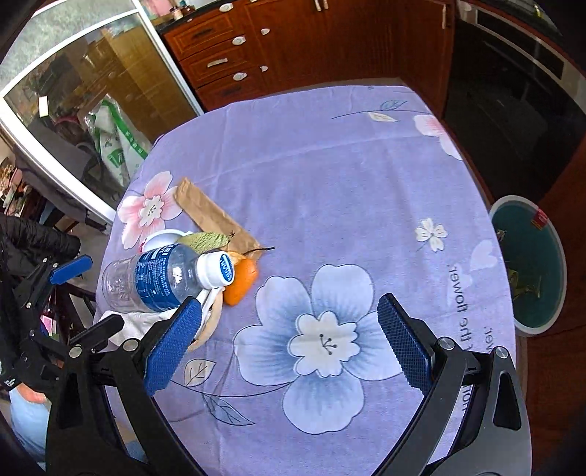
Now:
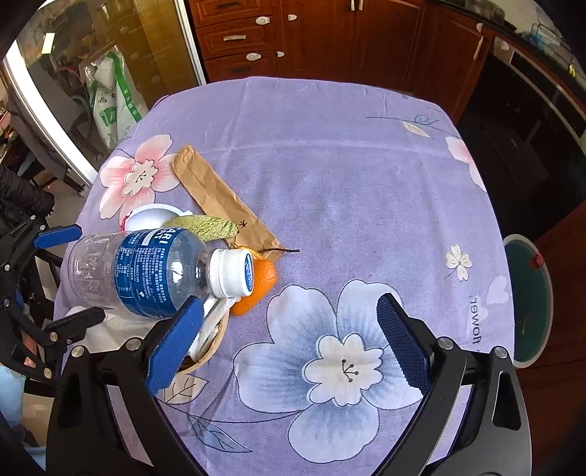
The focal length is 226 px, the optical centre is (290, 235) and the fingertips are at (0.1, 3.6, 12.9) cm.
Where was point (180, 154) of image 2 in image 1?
[179, 186]
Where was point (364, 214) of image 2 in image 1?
[331, 207]
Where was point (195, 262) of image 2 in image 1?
[188, 266]
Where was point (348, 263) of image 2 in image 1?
[318, 251]
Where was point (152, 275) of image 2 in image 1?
[158, 277]
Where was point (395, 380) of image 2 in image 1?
[373, 352]
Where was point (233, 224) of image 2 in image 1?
[224, 235]
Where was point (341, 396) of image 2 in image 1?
[323, 368]
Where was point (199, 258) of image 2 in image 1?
[190, 262]
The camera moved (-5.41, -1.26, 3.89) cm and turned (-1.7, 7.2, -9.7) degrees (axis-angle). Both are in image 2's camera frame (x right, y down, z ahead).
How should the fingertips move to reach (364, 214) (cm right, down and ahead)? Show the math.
Match in image 1: (331, 207)
Lens distortion: small
With the camera's turn undone = (331, 207) rotated by (1.7, -7.2, 9.7) degrees = (307, 206)
Parallax in x = 307 - 364 = -57 px
Pixels from centre = 307 - 290 = 17 px
Depth = (focal length * move right - pixels from centre * move ahead) / parallax = (226 * (-5.41) - 17 * 3.89) / (-57) = (-1222.66 - 66.13) / (-57) = -1288.79 / (-57) = 22.6 cm
Right of the camera ~ 7.8 cm
Down from the camera ~ -2.2 cm
Offset = (right, down, depth) - fingertips = (7.8, -2.2, 22.6) - (0.1, 3.6, 12.9) = (7.7, -5.8, 9.7) cm
Would closing now pinch that exact spot? no
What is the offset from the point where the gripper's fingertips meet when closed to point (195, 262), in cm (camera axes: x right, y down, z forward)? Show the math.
Match in image 1: (188, 266)
Lens distortion: too large to triangulate
Depth ~ 12.7 cm
Right of the camera ~ -5.7 cm
Down from the camera ~ 1.6 cm
Offset = (right, down, depth) - fingertips = (-5.7, 1.6, 12.7) - (0.1, 3.6, 12.9) = (-5.8, -2.0, -0.2) cm
Would closing now pinch that exact spot? no
